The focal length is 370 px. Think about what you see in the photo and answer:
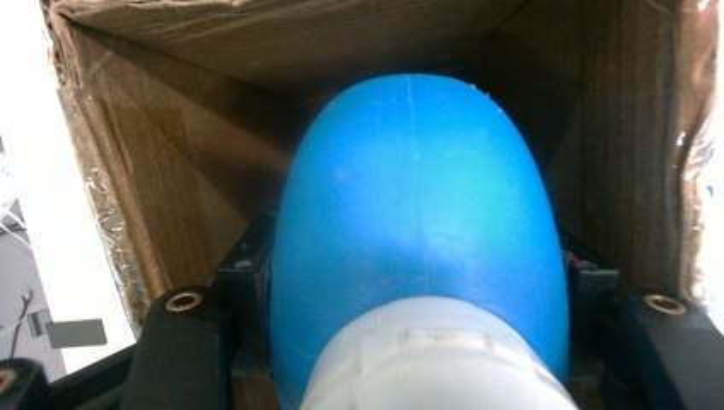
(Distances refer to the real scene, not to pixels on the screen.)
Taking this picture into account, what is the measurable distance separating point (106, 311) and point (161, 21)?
28.5 cm

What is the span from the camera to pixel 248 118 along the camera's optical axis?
128 millimetres

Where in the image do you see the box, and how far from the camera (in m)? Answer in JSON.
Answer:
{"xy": [163, 163], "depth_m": 0.078}

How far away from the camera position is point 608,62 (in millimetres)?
70

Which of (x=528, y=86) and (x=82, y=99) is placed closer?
(x=82, y=99)

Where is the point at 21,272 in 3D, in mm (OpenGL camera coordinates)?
(-939, -184, -1013)

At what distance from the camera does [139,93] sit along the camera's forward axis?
73mm

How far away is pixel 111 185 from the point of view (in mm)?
64

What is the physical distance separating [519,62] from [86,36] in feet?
0.339

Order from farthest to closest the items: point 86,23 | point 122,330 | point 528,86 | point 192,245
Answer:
1. point 122,330
2. point 528,86
3. point 192,245
4. point 86,23

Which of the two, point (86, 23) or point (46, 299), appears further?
point (46, 299)

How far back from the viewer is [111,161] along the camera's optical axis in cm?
6.4

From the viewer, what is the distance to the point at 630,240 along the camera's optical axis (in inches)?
2.50

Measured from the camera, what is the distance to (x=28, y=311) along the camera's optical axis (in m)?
1.032

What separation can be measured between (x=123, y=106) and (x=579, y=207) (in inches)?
3.65

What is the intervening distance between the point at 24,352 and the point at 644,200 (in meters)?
1.487

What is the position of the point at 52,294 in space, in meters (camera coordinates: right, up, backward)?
(-0.234, -0.067, -0.277)

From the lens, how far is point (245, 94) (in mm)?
124
